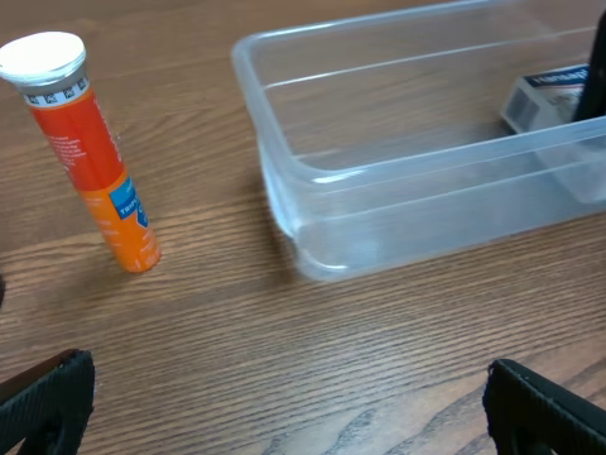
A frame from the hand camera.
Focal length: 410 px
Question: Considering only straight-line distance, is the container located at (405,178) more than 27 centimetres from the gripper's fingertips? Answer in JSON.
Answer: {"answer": false}

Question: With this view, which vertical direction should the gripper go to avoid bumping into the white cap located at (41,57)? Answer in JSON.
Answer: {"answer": "down"}

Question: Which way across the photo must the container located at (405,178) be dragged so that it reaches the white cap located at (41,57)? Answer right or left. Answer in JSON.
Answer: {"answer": "left"}

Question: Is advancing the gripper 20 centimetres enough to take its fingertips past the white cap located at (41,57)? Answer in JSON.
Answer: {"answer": true}

